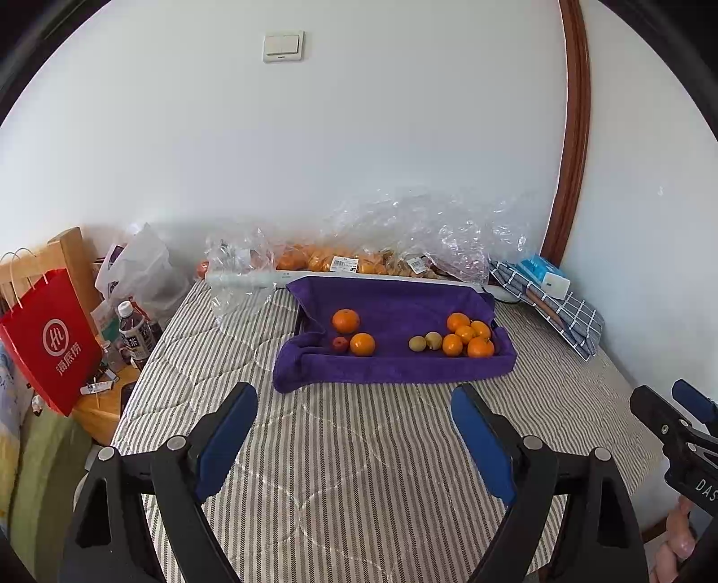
Question: Where along the depth axis is the purple towel near (x=395, y=341), counting from the camera in centimeters?
Answer: 41.9

Question: am i right that the bed near (x=359, y=449) is further from camera than point (x=553, y=458)
Answer: Yes

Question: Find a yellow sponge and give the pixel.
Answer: Not in this picture

Question: How far does the camera sit from point (x=538, y=456) in centimeters?
Answer: 6.2

